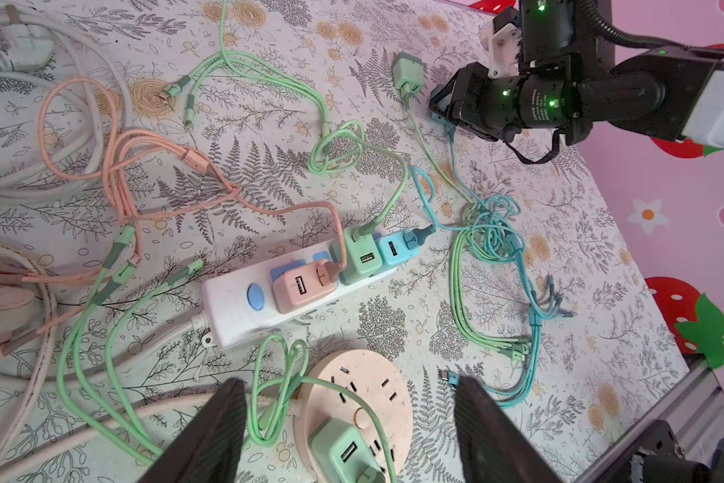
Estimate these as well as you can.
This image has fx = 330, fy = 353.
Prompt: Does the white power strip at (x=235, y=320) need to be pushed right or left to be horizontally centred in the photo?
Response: right

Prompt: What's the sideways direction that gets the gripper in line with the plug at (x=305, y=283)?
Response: left

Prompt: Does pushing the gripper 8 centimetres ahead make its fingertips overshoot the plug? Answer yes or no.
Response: no

